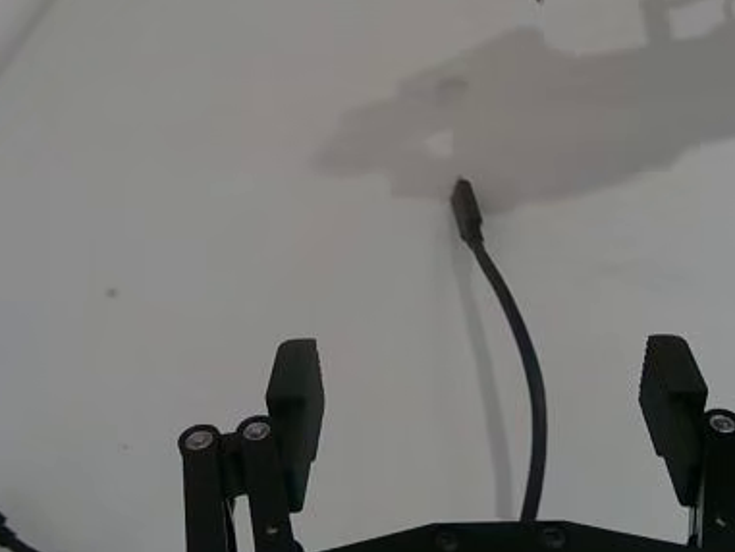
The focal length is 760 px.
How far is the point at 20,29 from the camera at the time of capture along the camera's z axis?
0.565m

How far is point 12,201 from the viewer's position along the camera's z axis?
0.455 meters

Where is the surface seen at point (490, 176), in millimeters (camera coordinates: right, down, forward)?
(61, -49, 368)

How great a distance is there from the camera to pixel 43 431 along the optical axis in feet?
1.185

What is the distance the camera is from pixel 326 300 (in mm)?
348

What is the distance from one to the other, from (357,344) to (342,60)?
0.194 metres

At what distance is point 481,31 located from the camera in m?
0.435

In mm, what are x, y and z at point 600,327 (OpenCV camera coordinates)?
(97, 21, 306)

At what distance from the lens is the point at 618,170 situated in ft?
1.157

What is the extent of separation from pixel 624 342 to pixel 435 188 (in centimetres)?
12.3

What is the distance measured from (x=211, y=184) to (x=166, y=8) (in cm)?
17.9

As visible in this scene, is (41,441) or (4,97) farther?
(4,97)

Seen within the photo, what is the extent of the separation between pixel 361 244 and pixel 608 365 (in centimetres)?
12.9

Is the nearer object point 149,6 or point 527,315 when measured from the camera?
point 527,315

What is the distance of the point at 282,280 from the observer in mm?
362

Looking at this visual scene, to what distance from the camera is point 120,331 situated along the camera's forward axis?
38.0 cm

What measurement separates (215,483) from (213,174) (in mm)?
297

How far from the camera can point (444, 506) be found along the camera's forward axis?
28.0 centimetres

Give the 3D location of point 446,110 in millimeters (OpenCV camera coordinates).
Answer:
(43, -88, 401)

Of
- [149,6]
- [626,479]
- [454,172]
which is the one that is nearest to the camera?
[626,479]

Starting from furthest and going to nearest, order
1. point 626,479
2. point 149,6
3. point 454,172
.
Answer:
point 149,6
point 454,172
point 626,479

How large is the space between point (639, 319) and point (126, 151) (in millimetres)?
304
